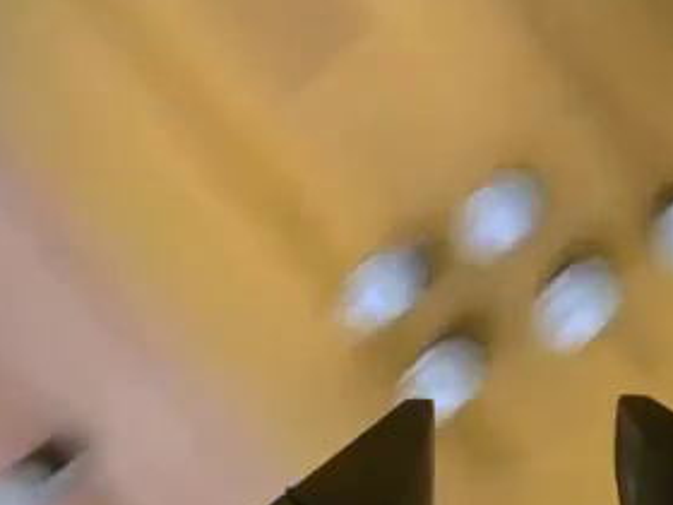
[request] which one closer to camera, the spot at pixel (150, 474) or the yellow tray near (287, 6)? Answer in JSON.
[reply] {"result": "yellow tray near (287, 6)"}
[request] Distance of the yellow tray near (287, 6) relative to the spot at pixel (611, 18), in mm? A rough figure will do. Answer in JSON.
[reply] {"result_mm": 94}
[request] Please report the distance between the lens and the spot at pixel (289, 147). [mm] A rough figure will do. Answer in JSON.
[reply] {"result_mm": 246}
